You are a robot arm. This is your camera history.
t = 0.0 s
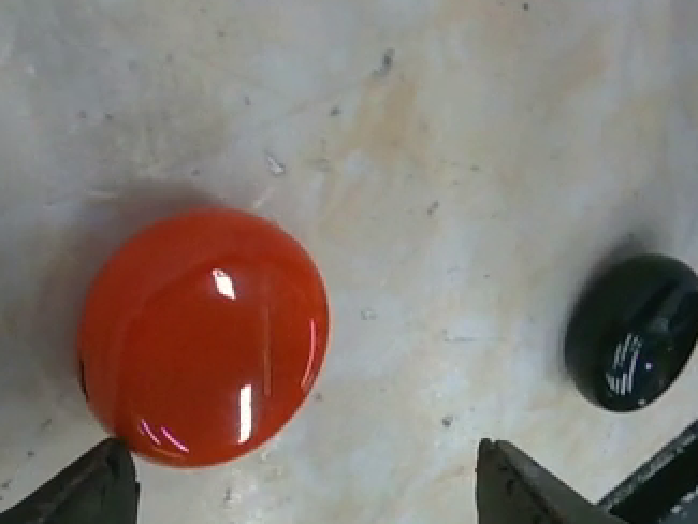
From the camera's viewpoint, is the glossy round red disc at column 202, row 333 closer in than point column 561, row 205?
Yes
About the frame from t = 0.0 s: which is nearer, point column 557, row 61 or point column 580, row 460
It looks like point column 557, row 61 is nearer.
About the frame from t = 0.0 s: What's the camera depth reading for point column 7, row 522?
Approximately 10.0 centimeters.
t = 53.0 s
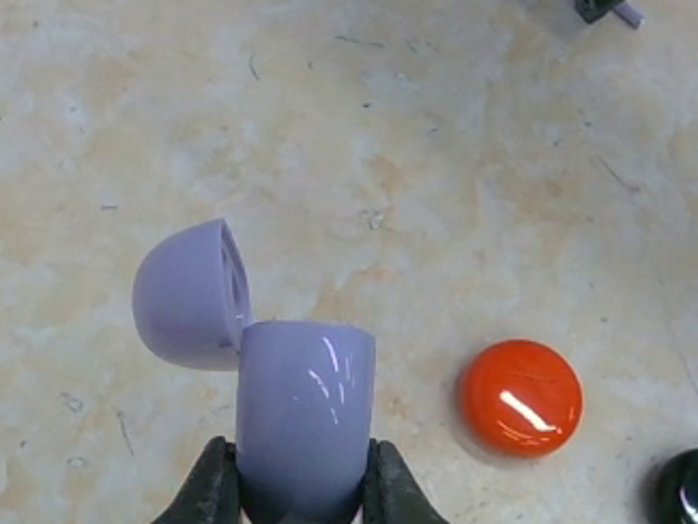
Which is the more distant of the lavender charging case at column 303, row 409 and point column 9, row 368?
Point column 9, row 368 is deeper.
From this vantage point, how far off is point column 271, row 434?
Depth: 11.6 centimeters.
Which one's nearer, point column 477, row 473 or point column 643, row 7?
Point column 477, row 473, by the look of it.
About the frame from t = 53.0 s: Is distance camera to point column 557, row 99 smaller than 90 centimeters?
Yes
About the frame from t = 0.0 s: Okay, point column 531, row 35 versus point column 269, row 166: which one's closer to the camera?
Pretty sure it's point column 269, row 166.
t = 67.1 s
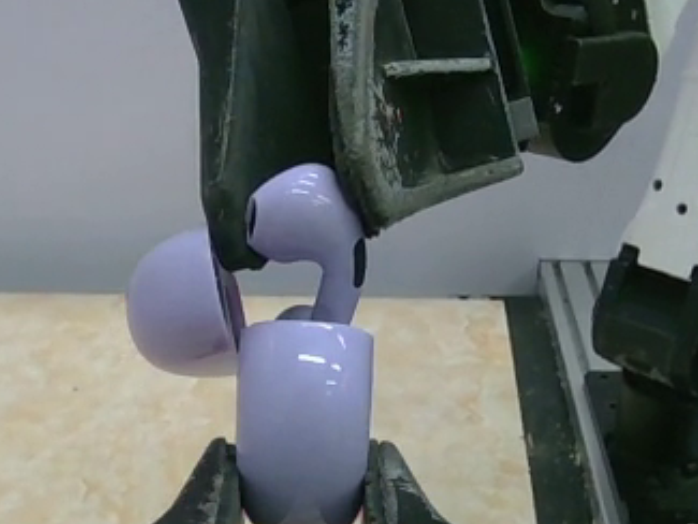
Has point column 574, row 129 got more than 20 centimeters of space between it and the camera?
Yes
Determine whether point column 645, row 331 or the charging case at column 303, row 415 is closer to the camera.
Pretty sure it's the charging case at column 303, row 415.
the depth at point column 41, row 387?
Its depth is about 67.8 centimeters.
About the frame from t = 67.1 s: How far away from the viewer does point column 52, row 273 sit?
Maybe 91.0 centimeters.
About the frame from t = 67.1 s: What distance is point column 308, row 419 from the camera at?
That's 11.8 centimeters.
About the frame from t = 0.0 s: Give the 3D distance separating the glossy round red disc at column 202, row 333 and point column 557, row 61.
The distance is about 11.6 centimeters.
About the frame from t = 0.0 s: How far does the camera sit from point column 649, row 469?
It's 34.0 centimeters away.
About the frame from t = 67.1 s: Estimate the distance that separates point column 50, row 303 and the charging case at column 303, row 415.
75.3 centimeters
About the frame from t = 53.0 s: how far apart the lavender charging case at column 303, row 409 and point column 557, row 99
The distance is about 34.9 centimeters.
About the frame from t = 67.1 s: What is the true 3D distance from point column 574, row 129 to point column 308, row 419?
~21.4 centimeters
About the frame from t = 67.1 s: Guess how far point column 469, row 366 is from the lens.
It's roughly 69.5 centimeters from the lens.
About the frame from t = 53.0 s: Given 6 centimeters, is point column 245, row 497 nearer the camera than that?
No
